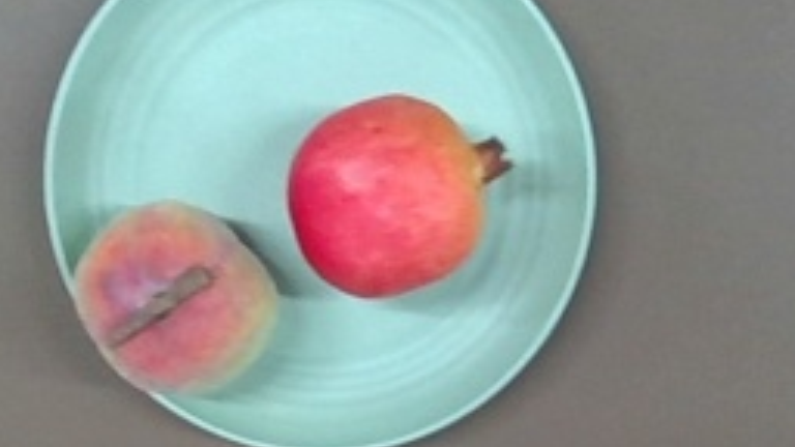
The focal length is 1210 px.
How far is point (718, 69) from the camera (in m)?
0.50
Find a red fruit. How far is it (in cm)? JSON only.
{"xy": [383, 194], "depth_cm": 43.6}
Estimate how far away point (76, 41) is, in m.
0.51
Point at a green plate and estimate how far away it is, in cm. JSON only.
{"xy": [281, 13], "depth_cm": 50.0}
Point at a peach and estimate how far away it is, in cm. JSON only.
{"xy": [178, 302], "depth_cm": 46.9}
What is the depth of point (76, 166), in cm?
50.8
